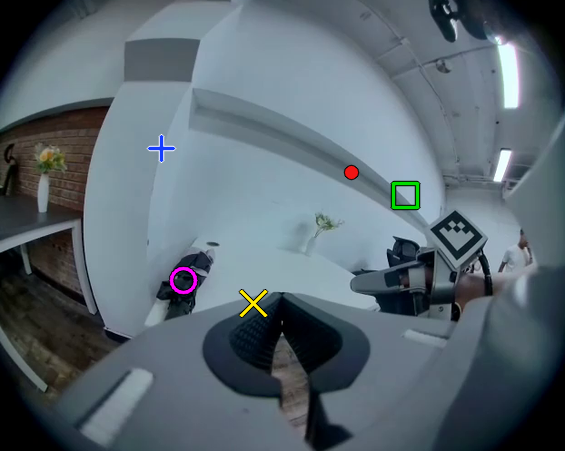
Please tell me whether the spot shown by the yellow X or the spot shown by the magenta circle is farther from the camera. the spot shown by the magenta circle
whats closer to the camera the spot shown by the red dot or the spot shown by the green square the spot shown by the red dot
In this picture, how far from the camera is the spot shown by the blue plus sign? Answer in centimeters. ~39.3 centimeters
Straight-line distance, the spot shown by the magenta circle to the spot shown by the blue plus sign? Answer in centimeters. ~53.5 centimeters
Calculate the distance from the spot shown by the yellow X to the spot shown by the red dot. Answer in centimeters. ~119.8 centimeters
